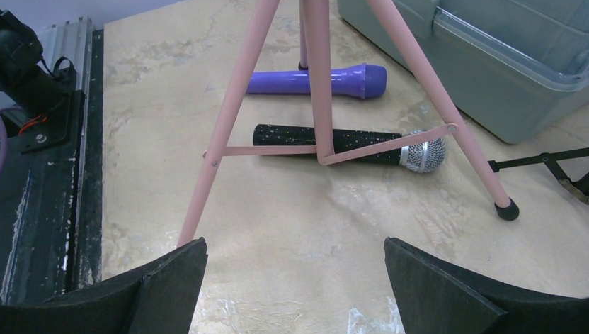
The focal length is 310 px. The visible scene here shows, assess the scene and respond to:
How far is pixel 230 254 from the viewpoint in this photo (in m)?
0.348

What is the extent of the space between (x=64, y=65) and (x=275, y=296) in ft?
2.021

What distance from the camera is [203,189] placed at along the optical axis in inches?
10.83

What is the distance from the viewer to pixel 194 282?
4.97 inches

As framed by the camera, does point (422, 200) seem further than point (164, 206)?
No

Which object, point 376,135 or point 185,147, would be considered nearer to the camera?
point 376,135

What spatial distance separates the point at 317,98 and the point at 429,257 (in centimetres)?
19.1

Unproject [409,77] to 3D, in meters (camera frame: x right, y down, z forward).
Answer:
(0.180, -0.139, 0.477)

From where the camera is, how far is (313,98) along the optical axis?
0.904 ft

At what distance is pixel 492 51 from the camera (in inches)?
12.88

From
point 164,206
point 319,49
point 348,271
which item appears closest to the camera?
point 319,49

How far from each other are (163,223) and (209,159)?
0.555 feet

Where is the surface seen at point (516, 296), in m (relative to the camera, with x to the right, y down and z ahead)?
(0.051, 0.030, 0.068)

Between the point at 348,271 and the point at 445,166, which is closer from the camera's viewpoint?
the point at 348,271

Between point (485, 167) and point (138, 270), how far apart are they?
29.5cm

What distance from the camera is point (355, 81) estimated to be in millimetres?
432

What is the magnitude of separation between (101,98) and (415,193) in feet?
1.760

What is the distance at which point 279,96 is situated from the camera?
489 millimetres

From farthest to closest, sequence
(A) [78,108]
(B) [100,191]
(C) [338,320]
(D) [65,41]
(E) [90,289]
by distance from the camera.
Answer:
1. (D) [65,41]
2. (A) [78,108]
3. (B) [100,191]
4. (C) [338,320]
5. (E) [90,289]

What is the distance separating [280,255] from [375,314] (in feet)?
0.374

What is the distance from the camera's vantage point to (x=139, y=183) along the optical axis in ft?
1.388

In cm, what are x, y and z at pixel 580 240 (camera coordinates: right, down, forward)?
(29.7, 7.6, 30.8)

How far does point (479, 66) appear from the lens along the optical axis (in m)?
0.351
